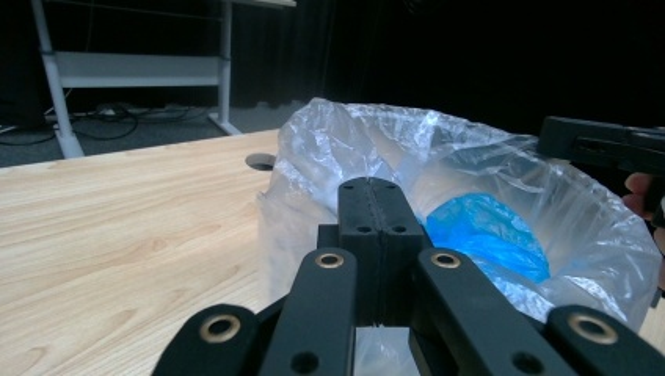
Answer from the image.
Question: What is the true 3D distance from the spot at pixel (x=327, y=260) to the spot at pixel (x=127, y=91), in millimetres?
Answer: 2103 millimetres

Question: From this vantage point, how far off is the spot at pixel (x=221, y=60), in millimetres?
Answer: 1727 millimetres

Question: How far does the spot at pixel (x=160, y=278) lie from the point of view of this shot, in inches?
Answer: 10.7 inches

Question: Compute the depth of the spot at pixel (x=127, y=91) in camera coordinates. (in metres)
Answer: 1.795 metres

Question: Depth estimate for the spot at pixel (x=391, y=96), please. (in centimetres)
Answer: 155.2 centimetres

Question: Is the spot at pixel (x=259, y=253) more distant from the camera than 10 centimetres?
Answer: yes

